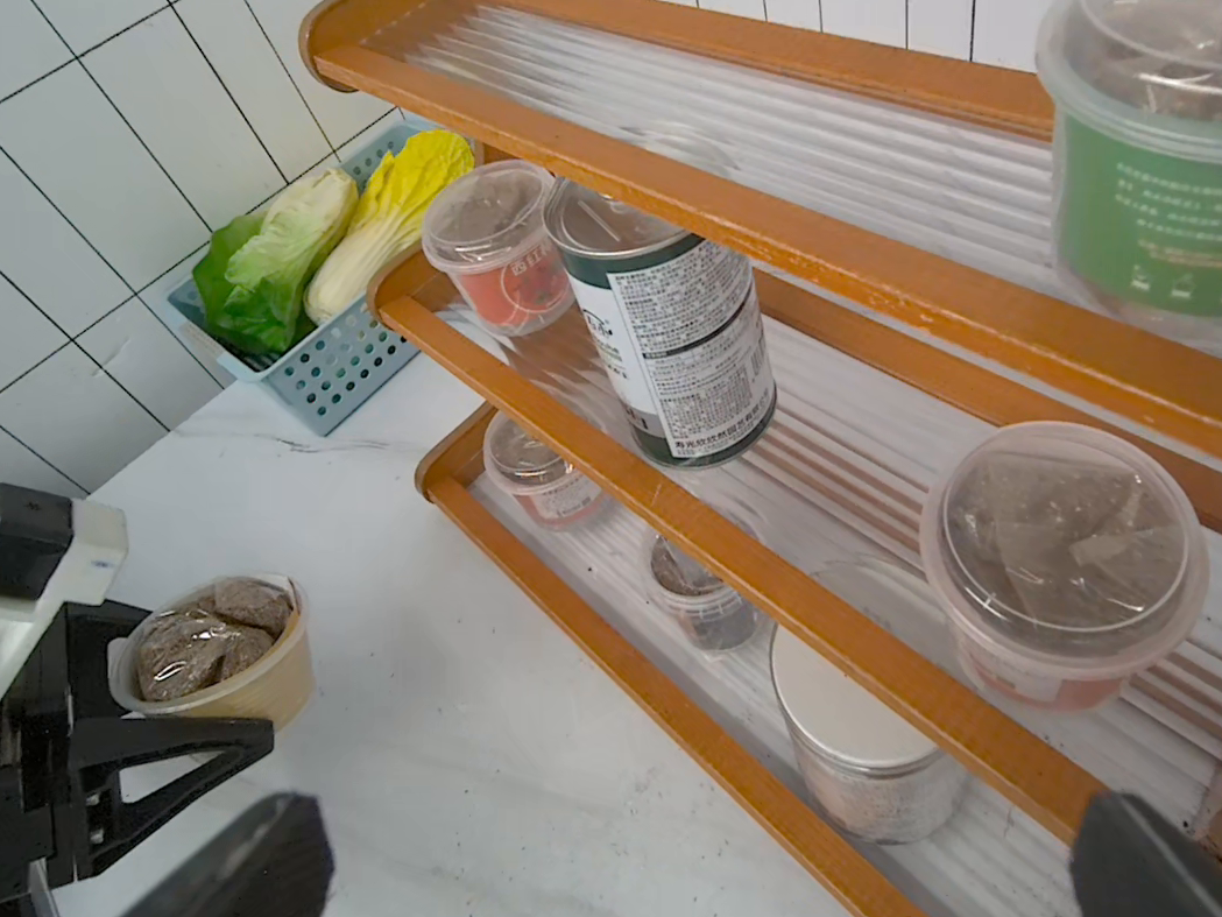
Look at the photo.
| width of the white-lidded jar seen at <1067, 556> in scene | 8.1 centimetres |
